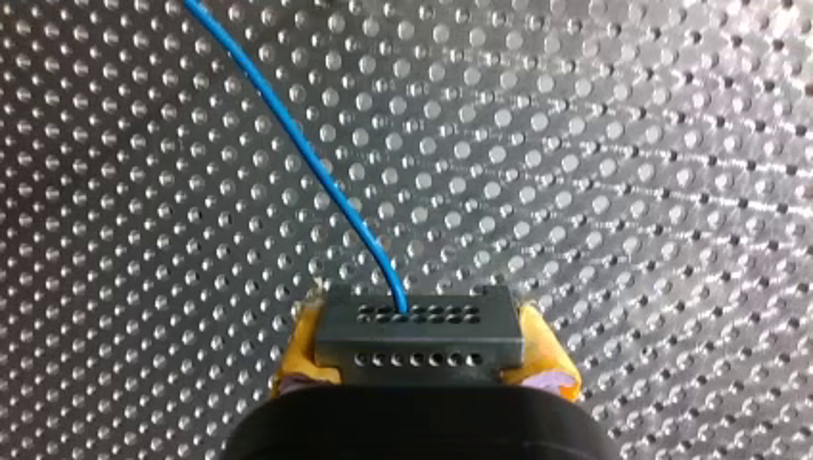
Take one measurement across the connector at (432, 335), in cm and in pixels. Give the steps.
True size ≈ 4.3 cm
Opposite edges: (315, 335), (520, 335)
Size in pixels = 520 - 315 = 205 px
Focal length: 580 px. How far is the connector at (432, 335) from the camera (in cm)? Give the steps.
Depth = focal length · true size / size in pixels = 580 · 4.3 / 205 = 12.2 cm
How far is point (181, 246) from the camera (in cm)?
36.8
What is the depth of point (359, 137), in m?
0.337
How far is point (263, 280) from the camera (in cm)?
36.3
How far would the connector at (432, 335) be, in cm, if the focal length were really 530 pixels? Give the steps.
Depth = focal length · true size / size in pixels = 530 · 4.3 / 205 = 11.1 cm
